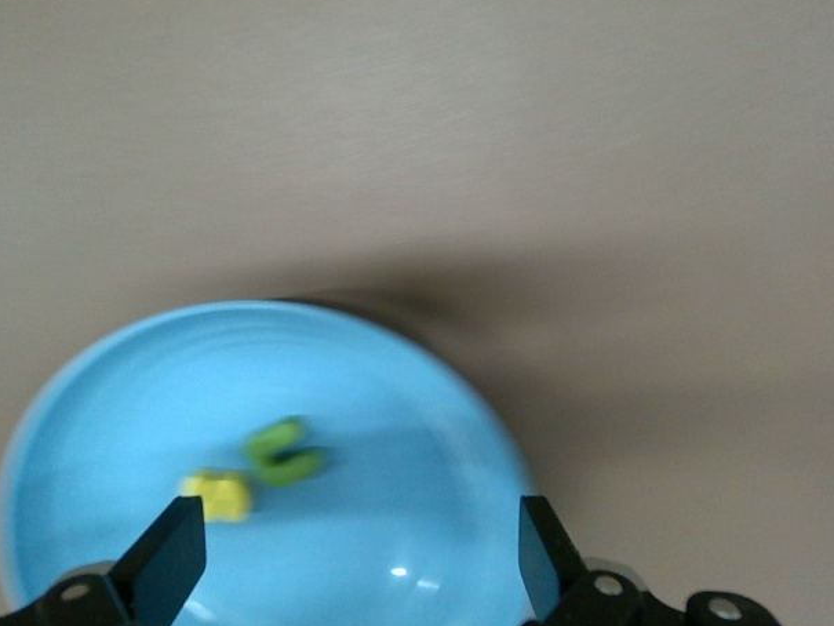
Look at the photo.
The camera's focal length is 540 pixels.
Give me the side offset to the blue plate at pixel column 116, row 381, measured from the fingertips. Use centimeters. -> Left by 9.1 cm
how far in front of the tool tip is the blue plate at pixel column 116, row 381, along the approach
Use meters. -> 0.030 m
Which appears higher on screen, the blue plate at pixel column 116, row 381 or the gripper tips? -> The blue plate at pixel column 116, row 381
